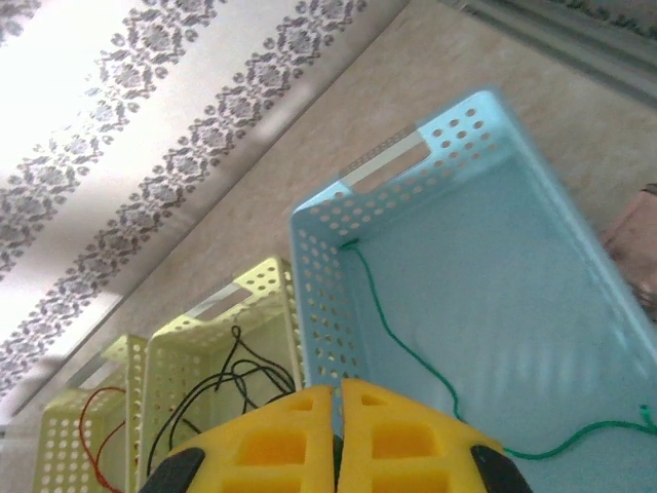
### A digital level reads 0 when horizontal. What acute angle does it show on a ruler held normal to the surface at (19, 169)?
Roughly 1°.

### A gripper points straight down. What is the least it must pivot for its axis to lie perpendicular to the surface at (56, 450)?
Roughly 85°.

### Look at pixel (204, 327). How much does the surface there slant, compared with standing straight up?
Roughly 4°.

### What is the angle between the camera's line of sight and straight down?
Roughly 45°.

